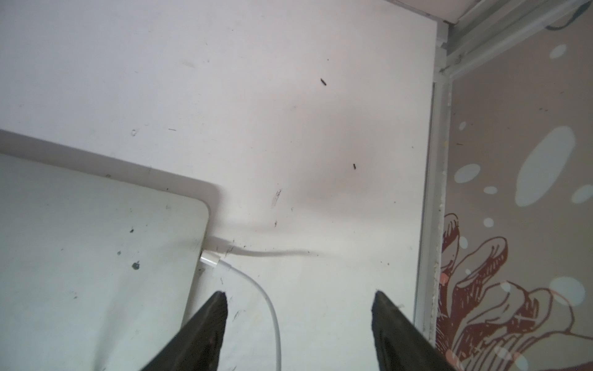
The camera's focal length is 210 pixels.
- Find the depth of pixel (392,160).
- 19.2 centimetres.
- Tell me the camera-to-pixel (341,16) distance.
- 19.1 centimetres.
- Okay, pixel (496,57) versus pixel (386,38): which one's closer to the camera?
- Pixel (386,38).
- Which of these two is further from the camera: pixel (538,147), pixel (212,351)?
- Pixel (538,147).
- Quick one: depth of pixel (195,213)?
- 13.9 centimetres.
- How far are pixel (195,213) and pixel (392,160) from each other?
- 16.9 centimetres.
